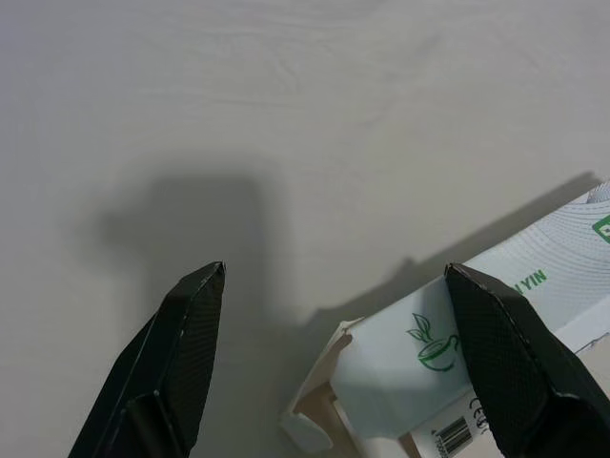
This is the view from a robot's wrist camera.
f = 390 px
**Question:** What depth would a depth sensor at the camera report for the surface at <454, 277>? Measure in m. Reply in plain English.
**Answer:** Estimated at 0.103 metres.

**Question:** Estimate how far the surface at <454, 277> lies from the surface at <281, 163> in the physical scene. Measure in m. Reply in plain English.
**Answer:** Around 0.081 metres, point to point.

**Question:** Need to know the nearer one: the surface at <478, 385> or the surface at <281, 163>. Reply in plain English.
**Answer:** The closer one is the surface at <478, 385>.

